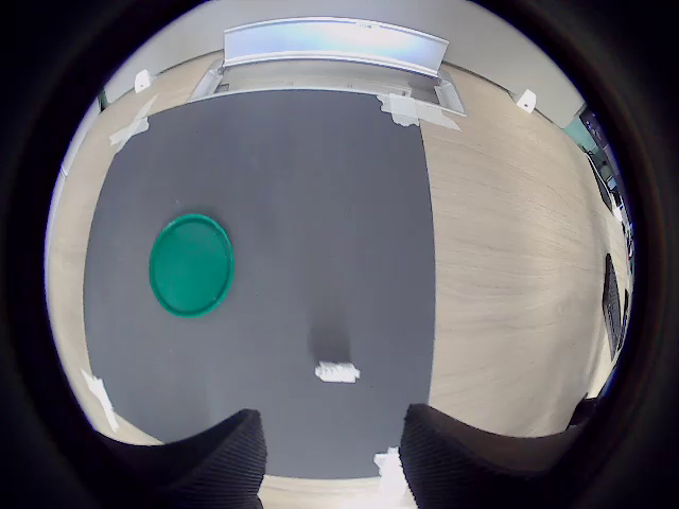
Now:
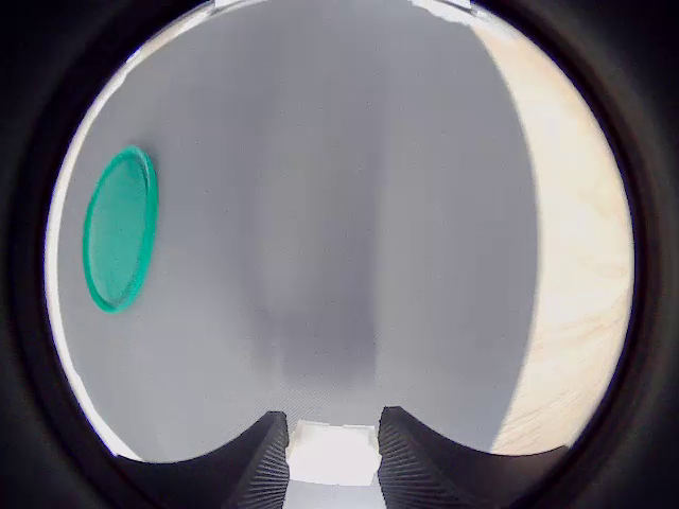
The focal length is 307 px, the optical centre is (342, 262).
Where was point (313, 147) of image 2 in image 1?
[320, 236]
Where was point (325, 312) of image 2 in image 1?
[327, 310]
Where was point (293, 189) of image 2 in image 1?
[312, 256]
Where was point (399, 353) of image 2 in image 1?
[361, 329]
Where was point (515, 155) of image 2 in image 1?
[423, 231]
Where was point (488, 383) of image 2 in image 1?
[411, 348]
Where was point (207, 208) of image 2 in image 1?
[268, 262]
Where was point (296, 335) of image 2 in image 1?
[314, 322]
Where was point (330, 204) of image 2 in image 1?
[329, 263]
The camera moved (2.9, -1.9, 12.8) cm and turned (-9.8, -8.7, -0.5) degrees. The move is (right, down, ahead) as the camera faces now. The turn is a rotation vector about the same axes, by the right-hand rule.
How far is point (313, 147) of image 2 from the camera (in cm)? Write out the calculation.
Same point in image 1: (320, 236)
Lens distortion: too large to triangulate
Depth by eye: about 9.9 cm
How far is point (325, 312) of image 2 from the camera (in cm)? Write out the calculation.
Same point in image 1: (327, 310)
Lens distortion: small
With the camera's turn undone = (327, 310) rotated by (9.8, 8.7, 0.5) degrees = (374, 257)
Parallax in y = 257 - 312 = -55 px
Pixels from centre = 257 - 262 = -5 px
Depth = (focal length * move down - pixels from centre * move ahead) / parallax = (307 * (-1.9) - (-5) * 12.8) / (-55) = (-583.3 - (-64)) / (-55) = -519.3 / (-55) = 9.4 cm
